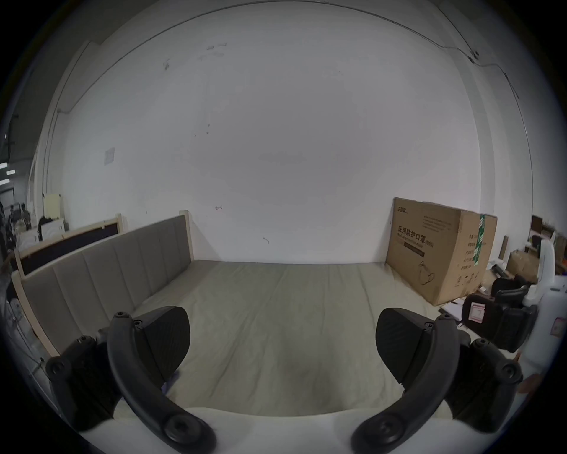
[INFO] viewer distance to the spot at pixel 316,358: 43.4 cm
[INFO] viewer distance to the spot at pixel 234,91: 92.5 cm
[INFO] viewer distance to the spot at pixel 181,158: 104.9 cm
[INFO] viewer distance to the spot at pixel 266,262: 119.7 cm
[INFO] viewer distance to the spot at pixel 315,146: 101.0 cm
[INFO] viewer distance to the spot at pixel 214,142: 102.1 cm
